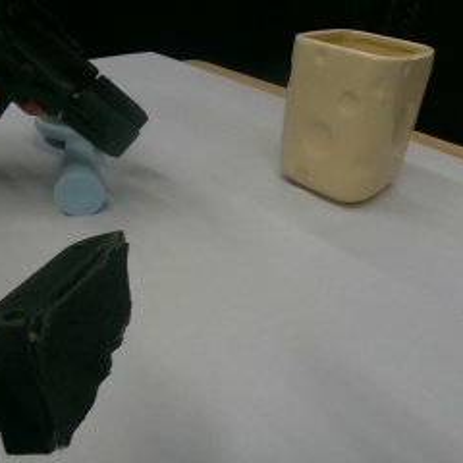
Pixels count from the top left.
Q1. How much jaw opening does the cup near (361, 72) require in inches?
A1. 3.8

